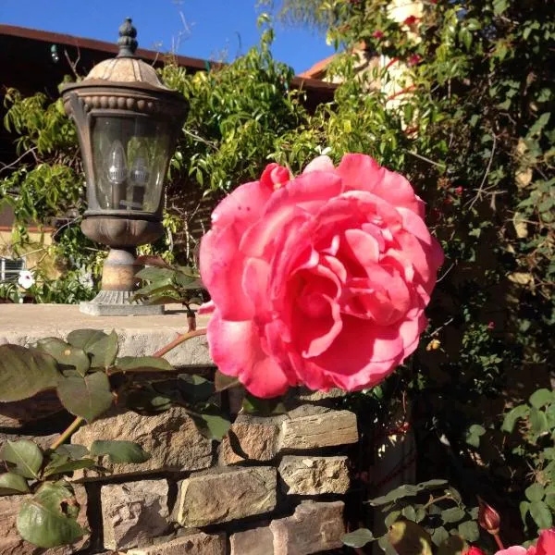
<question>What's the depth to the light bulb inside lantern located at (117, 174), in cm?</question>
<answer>I'd say 182.6cm.</answer>
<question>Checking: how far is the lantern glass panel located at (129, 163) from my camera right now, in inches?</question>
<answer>Looks like 71.7in.</answer>
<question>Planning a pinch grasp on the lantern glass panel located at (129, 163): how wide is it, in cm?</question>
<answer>Looks like 13.7cm.</answer>
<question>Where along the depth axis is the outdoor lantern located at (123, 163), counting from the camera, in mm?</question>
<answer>Estimated at 1822mm.</answer>
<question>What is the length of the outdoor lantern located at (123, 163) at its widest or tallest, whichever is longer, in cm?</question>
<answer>It's 53.3cm long.</answer>
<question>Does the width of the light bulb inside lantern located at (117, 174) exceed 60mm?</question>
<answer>Nope.</answer>
